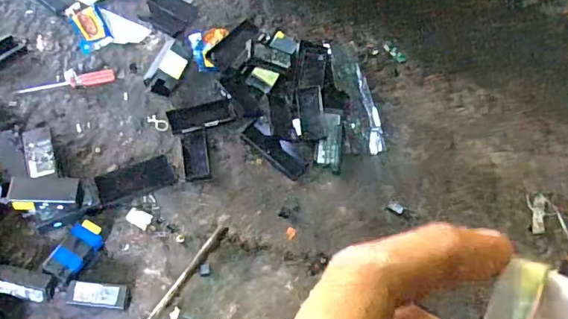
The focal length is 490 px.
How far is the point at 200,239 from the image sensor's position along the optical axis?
78.0 centimetres

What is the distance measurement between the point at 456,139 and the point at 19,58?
85.7 centimetres

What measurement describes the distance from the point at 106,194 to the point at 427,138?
0.59 metres

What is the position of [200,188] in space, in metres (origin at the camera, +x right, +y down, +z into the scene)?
(-0.144, 0.050, 0.831)

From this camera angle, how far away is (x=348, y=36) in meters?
1.09

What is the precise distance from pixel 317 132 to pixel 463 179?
27.0 centimetres

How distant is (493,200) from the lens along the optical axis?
909mm

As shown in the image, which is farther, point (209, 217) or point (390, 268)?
point (209, 217)

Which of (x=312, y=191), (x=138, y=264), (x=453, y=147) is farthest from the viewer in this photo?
(x=453, y=147)

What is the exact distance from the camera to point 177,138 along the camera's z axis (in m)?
0.88

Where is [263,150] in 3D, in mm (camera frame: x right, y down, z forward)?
(-38, -15, 885)

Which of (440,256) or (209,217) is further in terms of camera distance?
(209,217)

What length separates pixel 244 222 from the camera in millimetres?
808

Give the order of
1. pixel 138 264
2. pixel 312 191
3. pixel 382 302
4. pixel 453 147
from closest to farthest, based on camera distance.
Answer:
pixel 382 302 < pixel 138 264 < pixel 312 191 < pixel 453 147

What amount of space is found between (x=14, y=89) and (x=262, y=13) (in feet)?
1.73

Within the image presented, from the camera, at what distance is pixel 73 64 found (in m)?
0.93

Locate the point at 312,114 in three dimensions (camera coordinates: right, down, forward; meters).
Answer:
(0.050, -0.083, 0.913)

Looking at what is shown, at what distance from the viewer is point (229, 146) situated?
34.50 inches

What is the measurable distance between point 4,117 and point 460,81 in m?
0.90

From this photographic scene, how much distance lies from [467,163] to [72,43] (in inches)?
31.41

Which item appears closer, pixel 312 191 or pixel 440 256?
pixel 440 256

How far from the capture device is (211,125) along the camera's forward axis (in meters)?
0.89

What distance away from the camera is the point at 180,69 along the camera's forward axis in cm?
94.1
